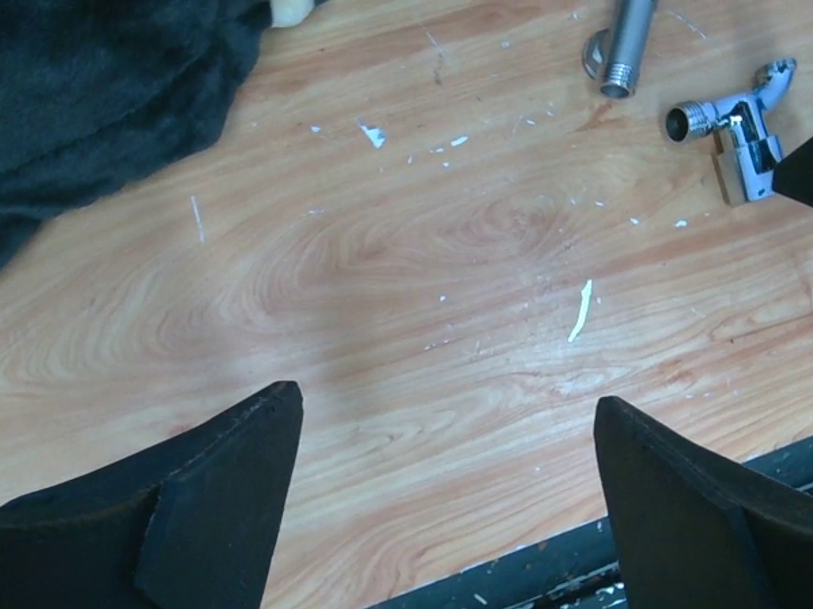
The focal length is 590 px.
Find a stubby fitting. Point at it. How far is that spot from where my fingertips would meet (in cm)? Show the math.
Where the fingertips would meet: pixel (446, 405), depth ≈ 14.9 cm
Stubby fitting: pixel (721, 116), depth ≈ 28.7 cm
Ahead = object depth − fingertip depth = 28.7 − 14.9 = 13.8 cm
Right of the fingertips ≈ 13.4 cm
Down from the fingertips ≈ -12.5 cm
Total distance = √(ahead² + right² + down²) = √(13.8² + 13.4² + (-12.5)²) = 22.9 cm
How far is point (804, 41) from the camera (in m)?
0.31
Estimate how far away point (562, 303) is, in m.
0.30
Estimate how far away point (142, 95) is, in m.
0.22
